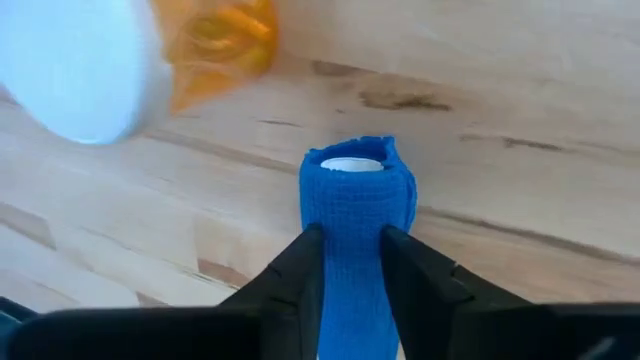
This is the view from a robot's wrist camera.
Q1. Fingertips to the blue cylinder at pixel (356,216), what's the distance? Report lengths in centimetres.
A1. 1.0 cm

